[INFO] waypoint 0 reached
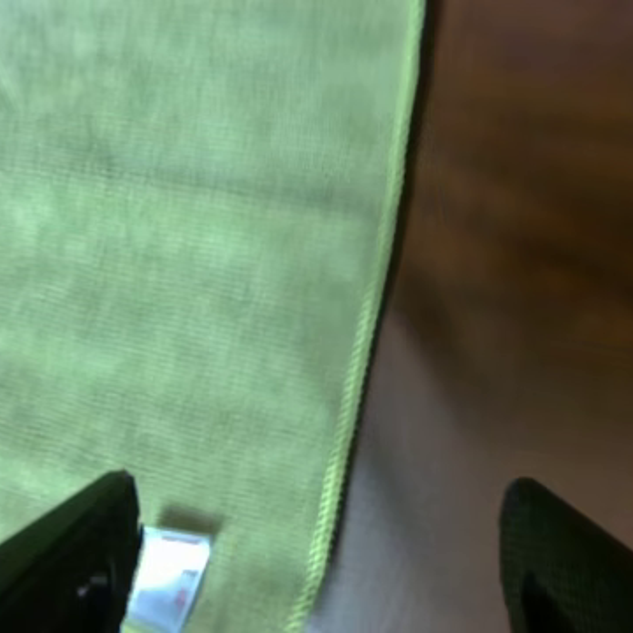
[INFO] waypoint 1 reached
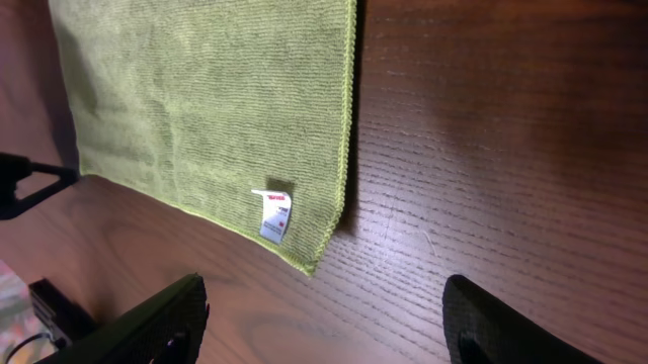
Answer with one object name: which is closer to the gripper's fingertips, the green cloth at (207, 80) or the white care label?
white care label
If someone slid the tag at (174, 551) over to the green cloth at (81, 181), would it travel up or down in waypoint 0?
up
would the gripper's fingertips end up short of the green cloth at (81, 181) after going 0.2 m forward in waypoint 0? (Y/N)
N
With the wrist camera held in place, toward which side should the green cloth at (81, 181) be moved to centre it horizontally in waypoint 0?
right
